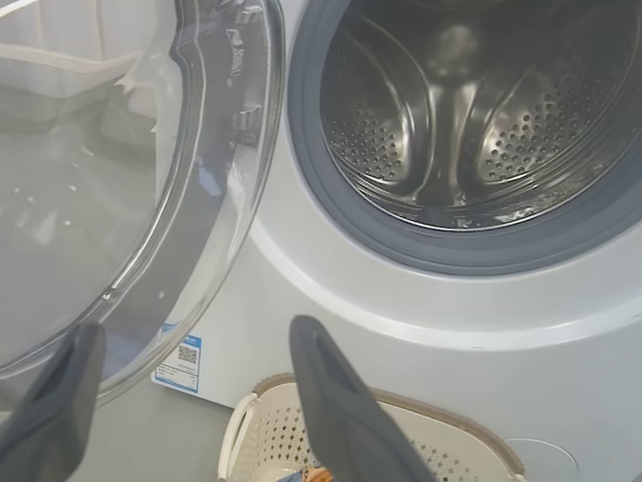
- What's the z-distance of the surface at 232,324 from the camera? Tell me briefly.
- The camera sees the surface at 232,324 at a depth of 0.532 meters.
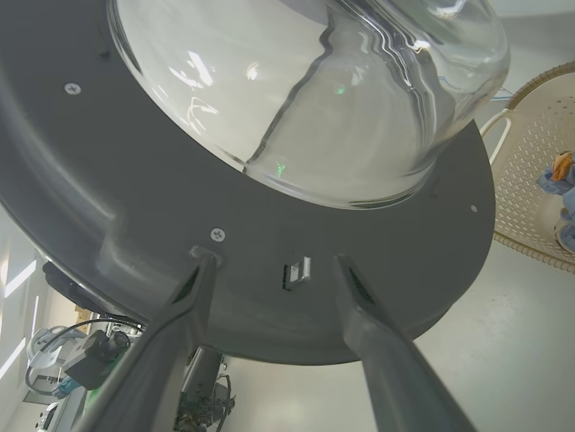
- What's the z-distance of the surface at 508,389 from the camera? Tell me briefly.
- The camera sees the surface at 508,389 at a depth of 0.433 meters.
